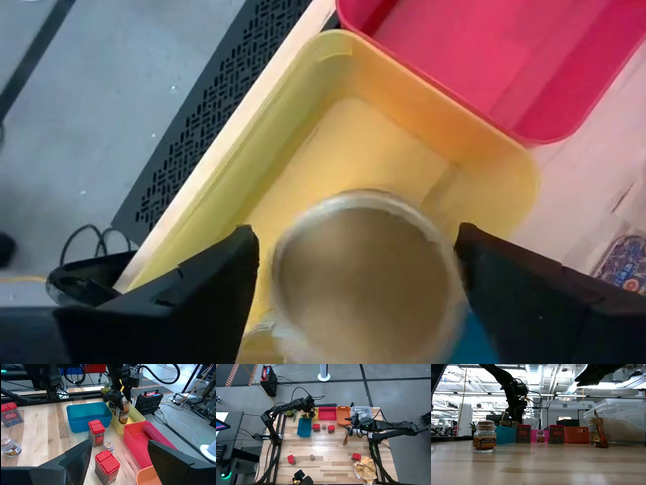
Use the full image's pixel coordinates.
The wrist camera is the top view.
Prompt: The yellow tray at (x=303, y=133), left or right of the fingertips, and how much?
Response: Probably 25 mm left.

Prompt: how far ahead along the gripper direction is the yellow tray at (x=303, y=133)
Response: That'd be 123 mm.

